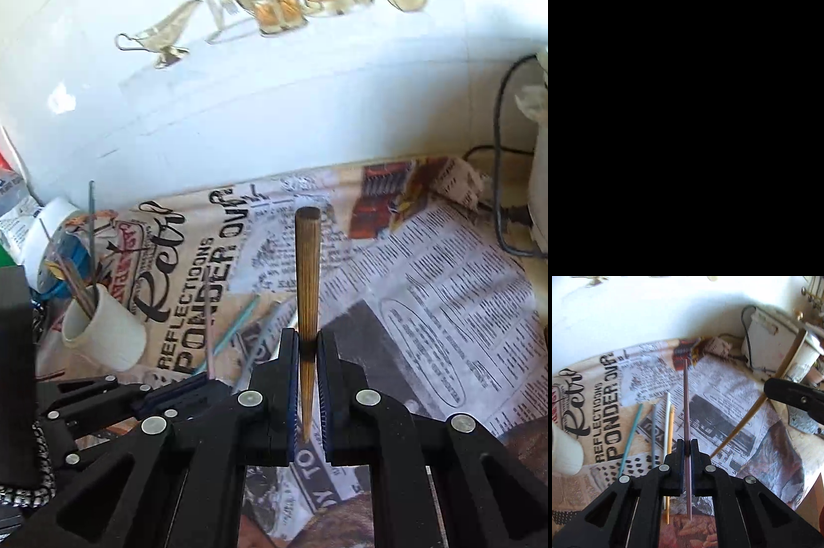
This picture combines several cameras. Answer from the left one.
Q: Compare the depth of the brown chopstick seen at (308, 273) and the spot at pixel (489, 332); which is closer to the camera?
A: brown chopstick seen at (308, 273)
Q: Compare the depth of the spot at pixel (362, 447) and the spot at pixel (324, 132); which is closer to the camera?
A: spot at pixel (362, 447)
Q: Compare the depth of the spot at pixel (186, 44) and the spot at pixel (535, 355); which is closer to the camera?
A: spot at pixel (535, 355)
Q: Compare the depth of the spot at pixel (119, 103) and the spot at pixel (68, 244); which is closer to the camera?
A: spot at pixel (119, 103)
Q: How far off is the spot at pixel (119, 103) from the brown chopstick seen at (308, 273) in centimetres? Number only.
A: 43.4
